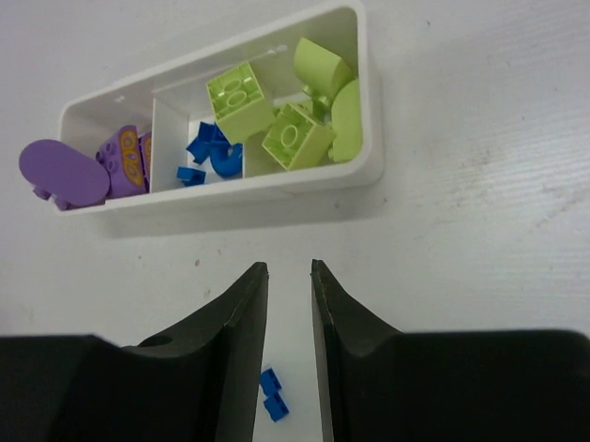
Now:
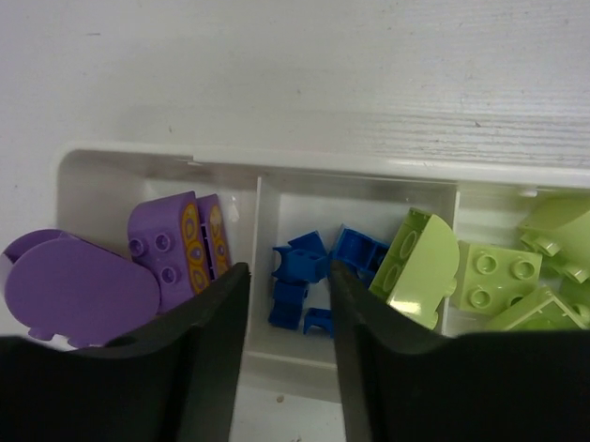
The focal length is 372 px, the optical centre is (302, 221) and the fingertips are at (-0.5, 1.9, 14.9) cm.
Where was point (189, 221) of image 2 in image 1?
[127, 138]
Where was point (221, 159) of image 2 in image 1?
[127, 82]
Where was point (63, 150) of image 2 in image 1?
[64, 109]
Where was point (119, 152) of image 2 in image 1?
[86, 100]
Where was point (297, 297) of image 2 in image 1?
[192, 172]
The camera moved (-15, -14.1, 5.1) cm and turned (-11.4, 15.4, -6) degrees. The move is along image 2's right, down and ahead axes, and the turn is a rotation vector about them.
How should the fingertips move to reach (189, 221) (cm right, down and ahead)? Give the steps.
In image 1: (127, 138)
Lens distortion: small
Corrected for the turn = (127, 138) rotated by (11.4, -15.4, 6) degrees = (-22, -1)
Disparity in y = -1 − 221 = -222 px
Pixels from centre = -1 − 221 = -222 px
Depth = (focal length × move down − pixels from centre × move ahead) / disparity = (372 × (-14.1) − (-222) × 5.1) / (-222) = (-5245.2 − (-1132.2)) / (-222) = -4113 / (-222) = 18.5 cm
Right of the camera = (x − centre x) × depth / focal length = (189 − 302) × 18.5 / 372 = -5.6 cm
Down from the camera = (y − centre y) × depth / focal length = (221 − 221) × 18.5 / 372 = 0.0 cm
Offset = (right, down, depth) − fingertips = (-5.6, 0.0, 18.5) − (-0.5, 1.9, 14.9) = (-5.1, -1.9, 3.6) cm
Between the fingers? no
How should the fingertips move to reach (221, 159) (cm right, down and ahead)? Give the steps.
In image 1: (127, 82)
Lens distortion: small
Corrected for the turn = (127, 82) rotated by (11.4, -15.4, 6) degrees = (-24, -82)
Disparity in x = -24 − 221 = -245 px
Pixels from centre = -24 − 302 = -326 px
Depth = (focal length × move right − pixels from centre × move ahead) / disparity = (372 × (-15) − (-326) × 5.1) / (-245) = (-5580 − (-1662.6)) / (-245) = -3917.4 / (-245) = 16.0 cm
Right of the camera = (x − centre x) × depth / focal length = (221 − 302) × 16.0 / 372 = -3.5 cm
Down from the camera = (y − centre y) × depth / focal length = (159 − 221) × 16.0 / 372 = -2.7 cm
Offset = (right, down, depth) − fingertips = (-3.5, -2.7, 16.0) − (-0.5, 1.9, 14.9) = (-3.0, -4.6, 1.1) cm
Between the fingers? no
